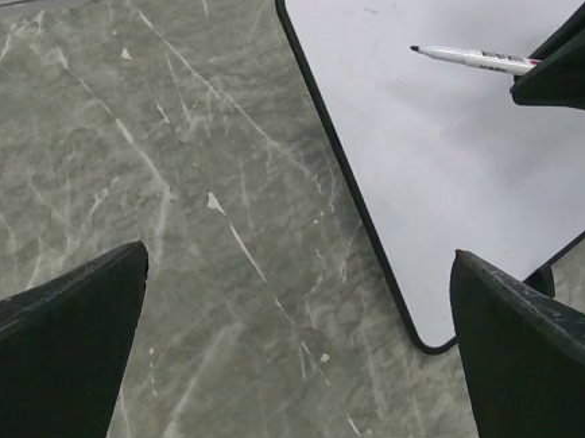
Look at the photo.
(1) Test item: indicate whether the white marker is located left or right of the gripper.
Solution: right
